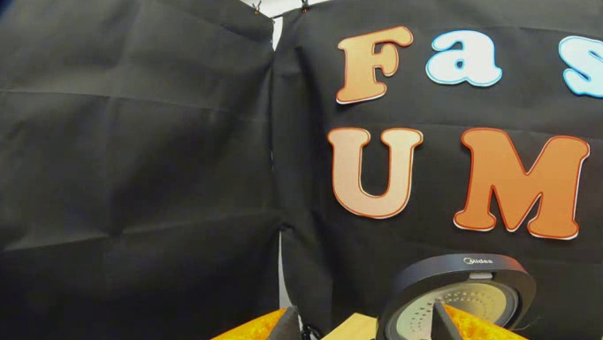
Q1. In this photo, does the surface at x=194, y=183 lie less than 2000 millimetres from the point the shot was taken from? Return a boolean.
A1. true

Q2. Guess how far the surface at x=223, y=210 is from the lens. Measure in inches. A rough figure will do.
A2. 35 inches

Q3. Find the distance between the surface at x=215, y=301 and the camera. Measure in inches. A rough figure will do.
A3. 32 inches

